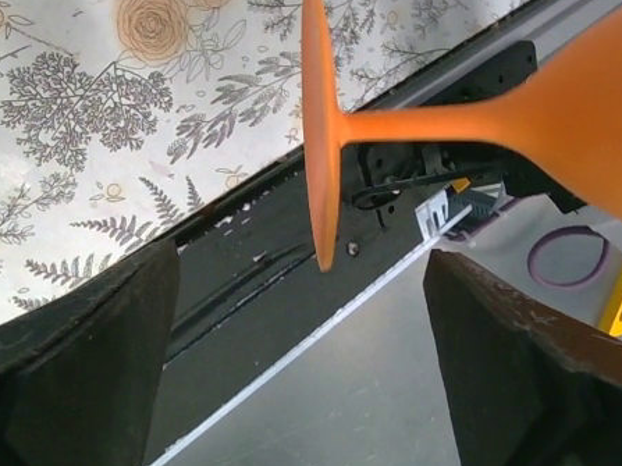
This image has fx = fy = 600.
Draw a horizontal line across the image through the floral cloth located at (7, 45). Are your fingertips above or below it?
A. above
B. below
B
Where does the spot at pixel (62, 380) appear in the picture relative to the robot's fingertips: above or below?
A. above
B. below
B
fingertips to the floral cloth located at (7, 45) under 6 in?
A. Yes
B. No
B
